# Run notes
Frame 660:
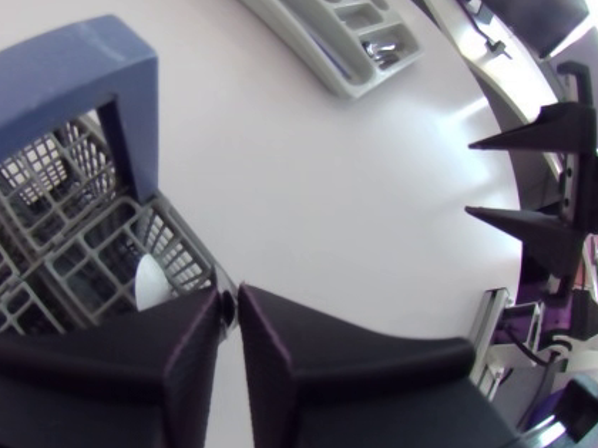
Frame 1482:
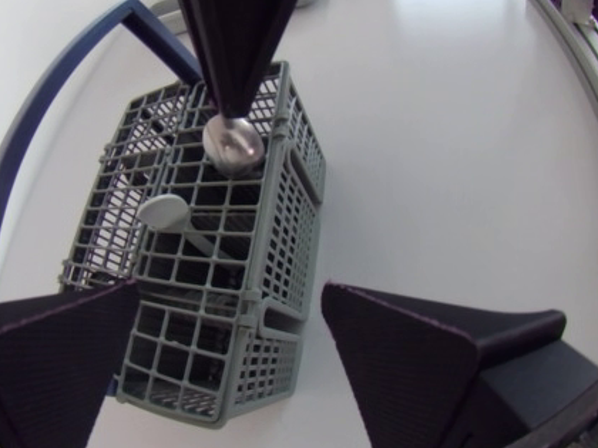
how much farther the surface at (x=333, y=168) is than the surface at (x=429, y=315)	0.233 meters
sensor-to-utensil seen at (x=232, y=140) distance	0.153 meters
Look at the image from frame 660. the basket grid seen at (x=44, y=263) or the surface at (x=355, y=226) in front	the basket grid seen at (x=44, y=263)
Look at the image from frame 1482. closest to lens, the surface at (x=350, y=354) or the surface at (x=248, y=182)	the surface at (x=350, y=354)
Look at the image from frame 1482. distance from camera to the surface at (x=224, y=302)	0.149 meters
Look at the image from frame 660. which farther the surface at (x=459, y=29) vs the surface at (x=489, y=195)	the surface at (x=459, y=29)
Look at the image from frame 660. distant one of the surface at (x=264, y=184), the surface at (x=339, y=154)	the surface at (x=339, y=154)
